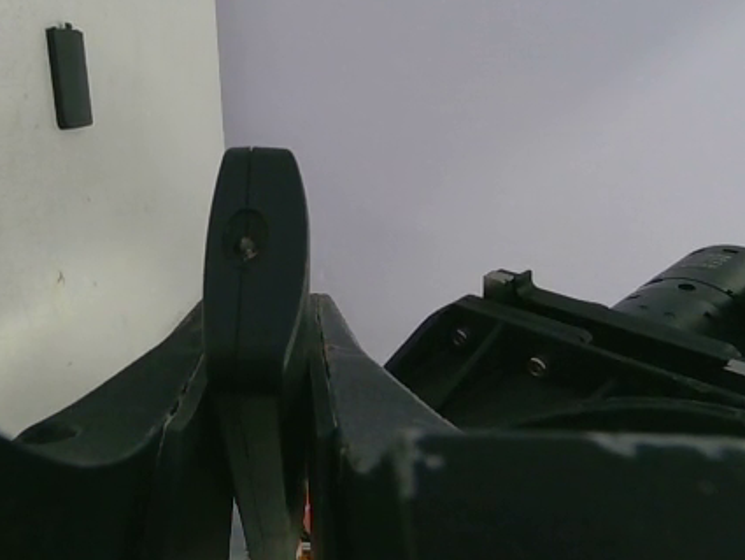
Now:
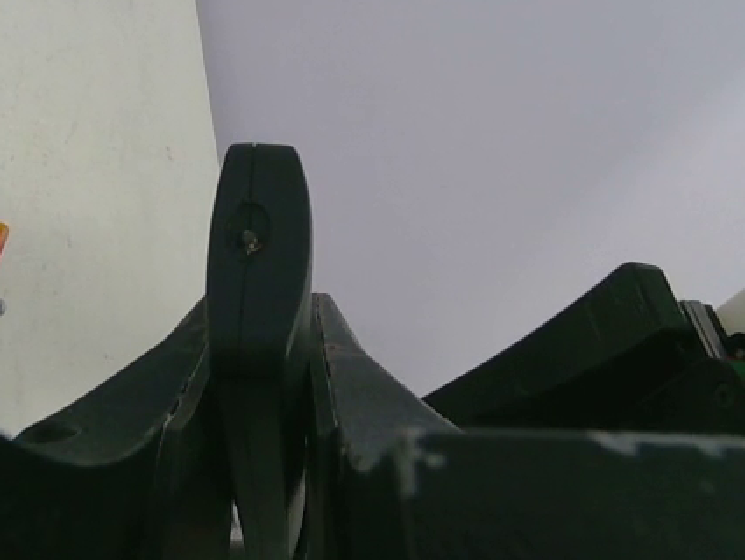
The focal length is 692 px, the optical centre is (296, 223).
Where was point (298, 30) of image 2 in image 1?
out of view
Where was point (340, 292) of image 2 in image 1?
[330, 153]
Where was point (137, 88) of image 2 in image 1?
out of view
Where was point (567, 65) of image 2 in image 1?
out of view
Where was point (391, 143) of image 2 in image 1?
out of view
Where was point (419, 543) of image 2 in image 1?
on the gripper
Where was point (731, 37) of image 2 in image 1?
out of view
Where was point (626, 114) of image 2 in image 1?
out of view
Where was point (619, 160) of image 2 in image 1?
[639, 46]
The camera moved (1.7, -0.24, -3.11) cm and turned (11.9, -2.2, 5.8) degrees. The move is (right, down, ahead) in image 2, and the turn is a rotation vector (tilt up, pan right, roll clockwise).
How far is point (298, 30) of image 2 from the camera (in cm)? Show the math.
Same point in image 1: out of view, so can't triangulate
Depth by eye ≈ 87.0 cm
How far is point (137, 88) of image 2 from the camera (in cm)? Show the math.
Same point in image 1: out of view, so can't triangulate
Depth by eye ≈ 60.3 cm
